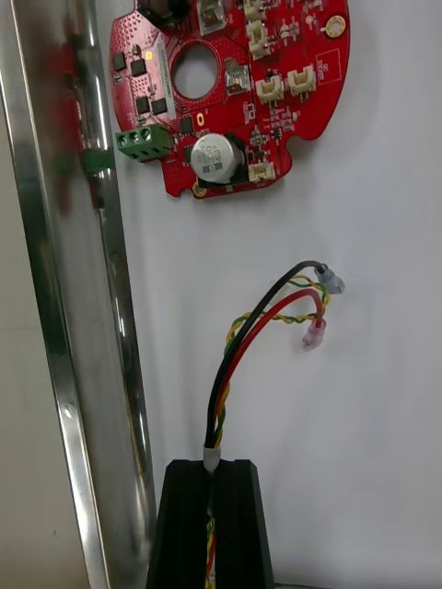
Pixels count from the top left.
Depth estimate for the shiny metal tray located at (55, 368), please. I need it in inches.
5.6 inches.

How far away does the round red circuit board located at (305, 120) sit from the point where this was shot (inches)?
4.9 inches.

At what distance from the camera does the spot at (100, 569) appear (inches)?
6.3 inches.

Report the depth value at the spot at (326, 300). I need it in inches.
5.8 inches.

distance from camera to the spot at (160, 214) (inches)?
6.1 inches.

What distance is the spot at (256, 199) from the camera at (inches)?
5.7 inches.

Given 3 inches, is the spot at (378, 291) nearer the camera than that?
No.

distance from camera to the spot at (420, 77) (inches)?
5.0 inches.

